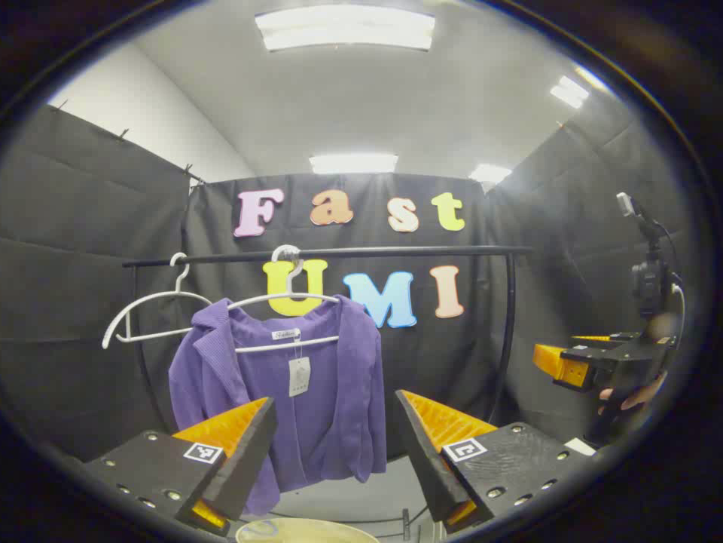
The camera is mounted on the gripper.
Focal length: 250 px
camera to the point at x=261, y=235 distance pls Around 135.7 cm.
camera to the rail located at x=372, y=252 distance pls Around 43.9 cm.
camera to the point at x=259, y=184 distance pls Around 145.6 cm.
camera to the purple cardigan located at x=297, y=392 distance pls Around 43.0 cm.
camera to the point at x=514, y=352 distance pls Around 93.9 cm.
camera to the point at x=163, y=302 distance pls Around 95.8 cm.
